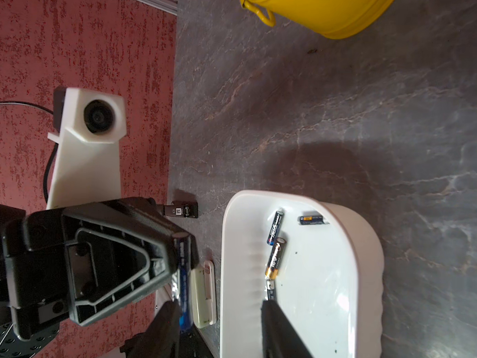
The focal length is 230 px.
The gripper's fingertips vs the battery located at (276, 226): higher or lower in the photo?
lower
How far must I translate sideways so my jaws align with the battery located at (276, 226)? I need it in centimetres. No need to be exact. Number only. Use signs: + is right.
7
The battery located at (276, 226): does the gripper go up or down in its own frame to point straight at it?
down
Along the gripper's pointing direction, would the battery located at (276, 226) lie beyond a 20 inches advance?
no
